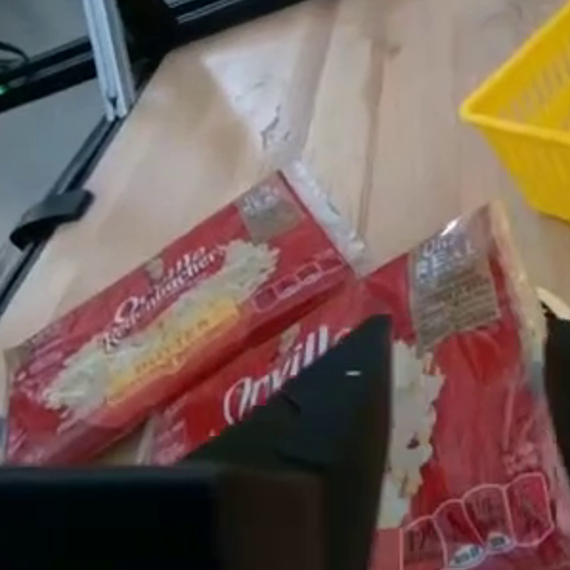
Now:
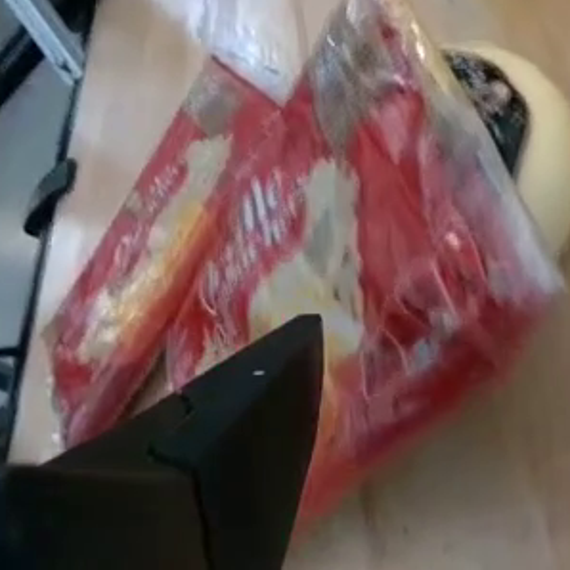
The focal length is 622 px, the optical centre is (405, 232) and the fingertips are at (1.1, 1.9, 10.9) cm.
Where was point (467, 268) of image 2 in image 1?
[537, 509]
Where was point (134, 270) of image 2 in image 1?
[138, 335]
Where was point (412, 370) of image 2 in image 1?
[450, 565]
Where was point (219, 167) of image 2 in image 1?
[259, 276]
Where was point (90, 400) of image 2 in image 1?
[50, 447]
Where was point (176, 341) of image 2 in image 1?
[166, 427]
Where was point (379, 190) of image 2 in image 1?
[463, 401]
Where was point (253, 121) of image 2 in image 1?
[304, 249]
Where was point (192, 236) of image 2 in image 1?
[216, 331]
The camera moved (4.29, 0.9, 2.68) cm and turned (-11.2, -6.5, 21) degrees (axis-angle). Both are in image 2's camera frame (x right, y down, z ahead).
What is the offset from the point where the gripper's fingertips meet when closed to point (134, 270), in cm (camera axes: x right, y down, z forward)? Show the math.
In image 1: (138, 335)
Lens distortion: small
With the camera's turn undone = (138, 335) rotated by (11.2, 6.5, -21) degrees = (252, 284)
Parallax in x = 252 − 134 = 118 px
Pixels from centre = 252 − 405 = -153 px
Depth = (focal length × move right − pixels from centre × move ahead) ÷ parallax = (622 × 4.29 − (-153) × 2.68) ÷ 118 = (2668.38 − (-410.04)) ÷ 118 = 3078.42 ÷ 118 = 26.1 cm
Right of the camera = (x − centre x) × depth ÷ focal length = (134 − 405) × 26.1 ÷ 622 = -11.4 cm
Down from the camera = (y − centre y) × depth ÷ focal length = (270 − 232) × 26.1 ÷ 622 = 1.6 cm
Offset = (right, down, depth) − fingertips = (-11.4, 1.6, 26.1) − (1.1, 1.9, 10.9) = (-12.5, -0.3, 15.2) cm
Would the fingertips close on that exact spot? no
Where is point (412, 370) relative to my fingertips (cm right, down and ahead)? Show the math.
In image 1: (450, 565)
Lens distortion: small
With the camera's turn undone = (450, 565) rotated by (11.2, 6.5, -21) degrees = (604, 382)
Parallax in x = 604 − 412 = 192 px
Pixels from centre = 604 − 405 = 199 px
Depth = (focal length × move right − pixels from centre × move ahead) ÷ parallax = (622 × 4.29 − 199 × 2.68) ÷ 192 = (2668.38 − 533.32) ÷ 192 = 2135.06 ÷ 192 = 11.1 cm
Right of the camera = (x − centre x) × depth ÷ focal length = (412 − 405) × 11.1 ÷ 622 = 0.1 cm
Down from the camera = (y − centre y) × depth ÷ focal length = (370 − 232) × 11.1 ÷ 622 = 2.5 cm
Offset = (right, down, depth) − fingertips = (0.1, 2.5, 11.1) − (1.1, 1.9, 10.9) = (-1.0, 0.6, 0.2) cm
Would the fingertips close on that exact spot? yes
